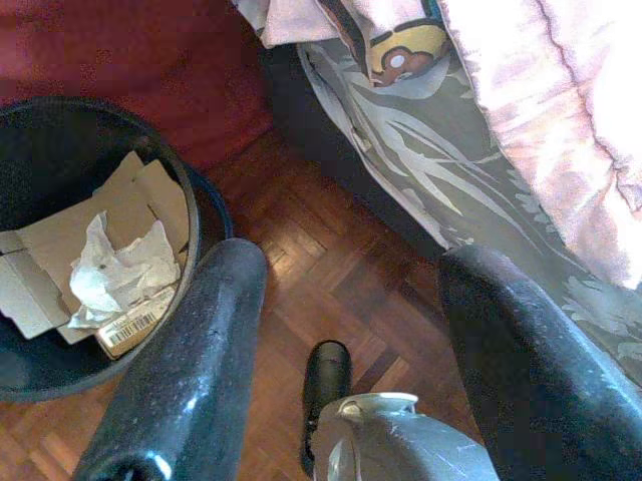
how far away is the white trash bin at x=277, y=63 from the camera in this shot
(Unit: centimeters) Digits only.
Not found.

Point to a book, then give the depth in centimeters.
No book in this image.

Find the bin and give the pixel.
x=194, y=220

